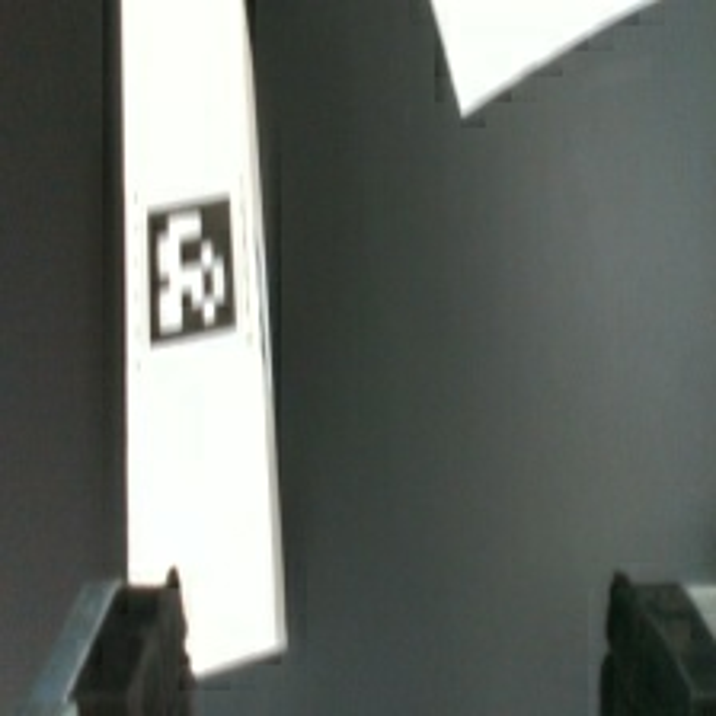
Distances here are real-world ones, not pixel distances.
Question: how far the spot at pixel (608, 225) from the spot at pixel (487, 557)
Answer: 76 millimetres

Question: how far the spot at pixel (474, 202) from the spot at pixel (225, 110)
Answer: 80 millimetres

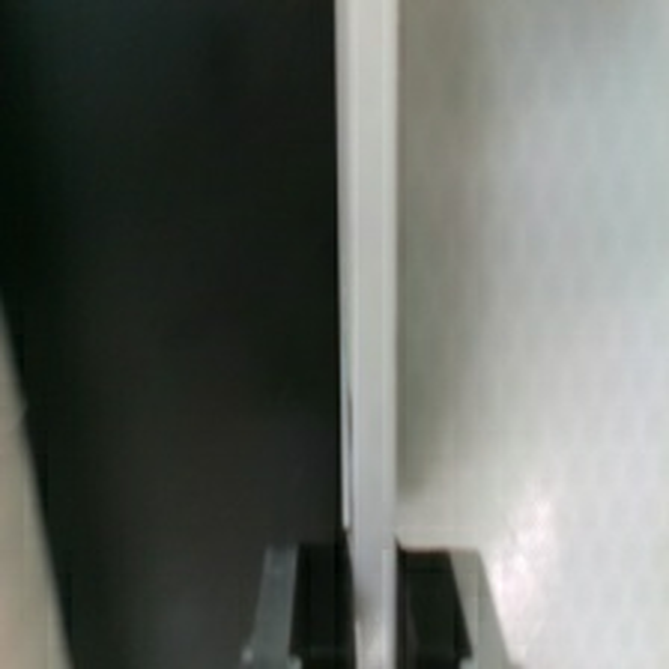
Question: how far the spot at pixel (207, 589) from the spot at pixel (276, 347)
Answer: 45 millimetres

Question: how far the spot at pixel (222, 524) from the spot at pixel (46, 413)
Answer: 49 millimetres

